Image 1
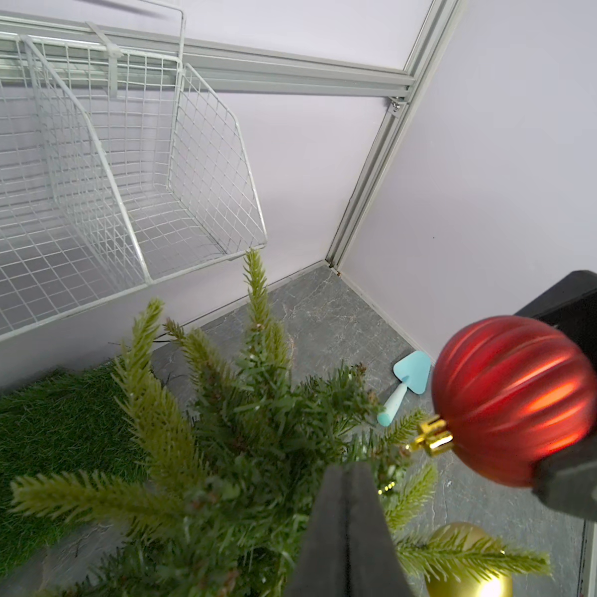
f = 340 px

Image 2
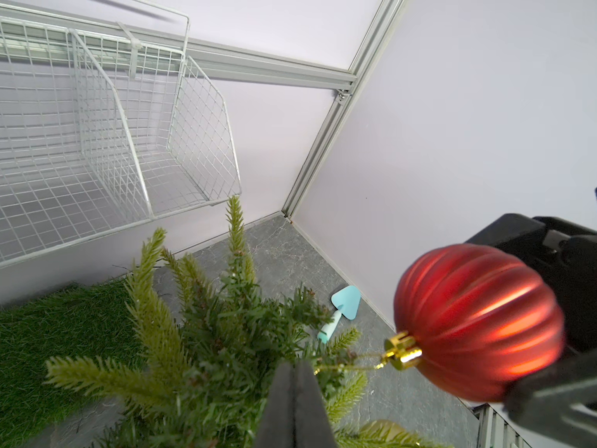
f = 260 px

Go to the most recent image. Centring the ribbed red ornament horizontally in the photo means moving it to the left.
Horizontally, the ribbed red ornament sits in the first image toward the right.
